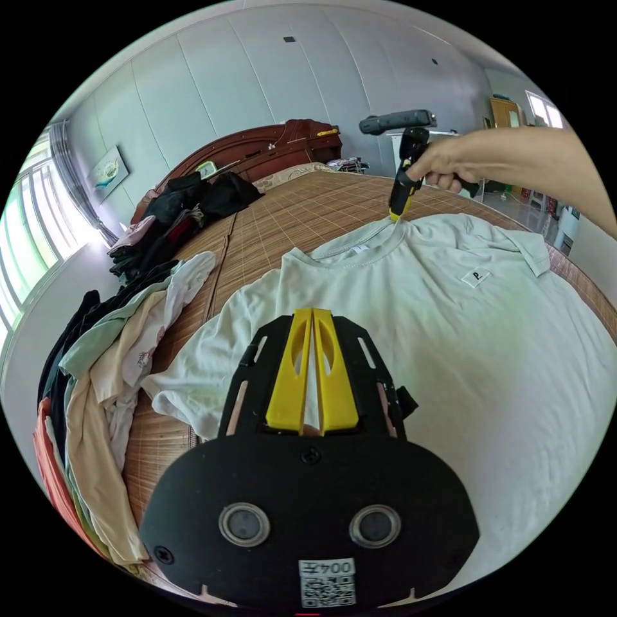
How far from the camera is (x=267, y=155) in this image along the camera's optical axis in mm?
1222

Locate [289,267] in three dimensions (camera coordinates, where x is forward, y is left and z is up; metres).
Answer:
(0.290, 0.034, 0.077)

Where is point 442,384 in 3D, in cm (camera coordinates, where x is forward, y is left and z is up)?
(13.6, -12.3, -6.5)

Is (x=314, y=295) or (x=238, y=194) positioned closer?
(x=314, y=295)

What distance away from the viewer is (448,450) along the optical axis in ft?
0.321

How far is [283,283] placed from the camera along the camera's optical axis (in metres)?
0.272

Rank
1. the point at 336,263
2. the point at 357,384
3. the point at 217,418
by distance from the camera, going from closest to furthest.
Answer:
the point at 357,384 < the point at 217,418 < the point at 336,263

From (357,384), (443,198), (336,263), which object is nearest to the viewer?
(357,384)

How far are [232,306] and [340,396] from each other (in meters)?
0.252

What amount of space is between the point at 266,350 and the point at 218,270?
17.37 inches

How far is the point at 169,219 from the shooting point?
84.2 centimetres

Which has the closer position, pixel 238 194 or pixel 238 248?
pixel 238 248

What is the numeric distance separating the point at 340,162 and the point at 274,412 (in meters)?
1.894

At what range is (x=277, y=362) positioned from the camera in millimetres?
82

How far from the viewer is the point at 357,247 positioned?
0.991ft

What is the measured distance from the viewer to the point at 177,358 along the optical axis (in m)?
0.244

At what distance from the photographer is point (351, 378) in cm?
7.6

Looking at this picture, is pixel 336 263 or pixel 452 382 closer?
pixel 452 382

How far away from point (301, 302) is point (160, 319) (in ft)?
0.964

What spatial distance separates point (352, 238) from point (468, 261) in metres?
0.208

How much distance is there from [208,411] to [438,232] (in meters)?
0.444

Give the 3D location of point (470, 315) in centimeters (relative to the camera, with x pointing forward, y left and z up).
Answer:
(16.7, -19.0, 0.0)

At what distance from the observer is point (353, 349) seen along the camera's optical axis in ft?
0.294
